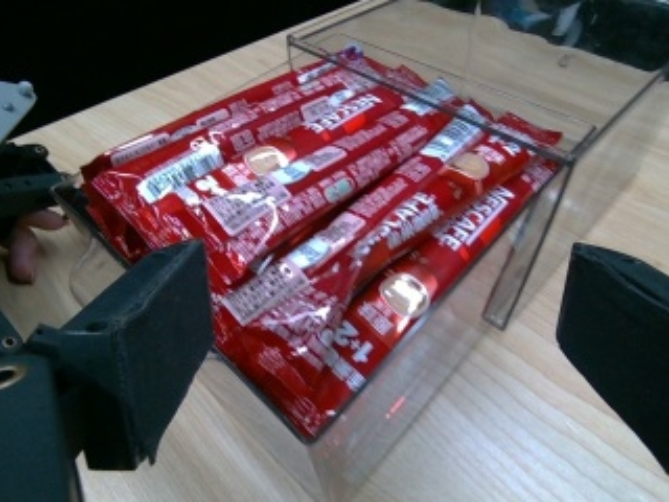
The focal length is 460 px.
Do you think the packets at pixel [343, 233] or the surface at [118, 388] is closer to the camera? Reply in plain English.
Closer: the surface at [118, 388]
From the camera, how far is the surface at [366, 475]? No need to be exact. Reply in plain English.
That's 192mm.
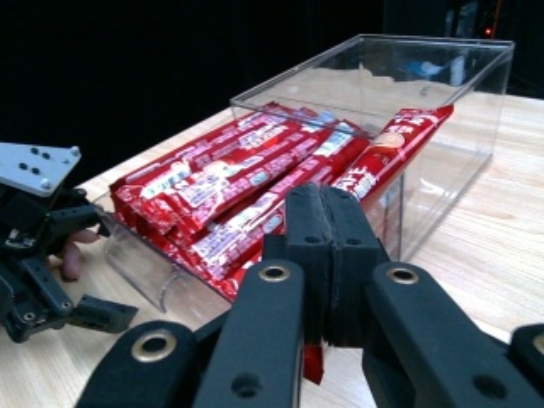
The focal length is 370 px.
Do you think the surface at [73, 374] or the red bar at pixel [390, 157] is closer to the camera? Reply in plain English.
Closer: the red bar at pixel [390, 157]
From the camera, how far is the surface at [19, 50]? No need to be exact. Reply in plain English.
That's 905mm.
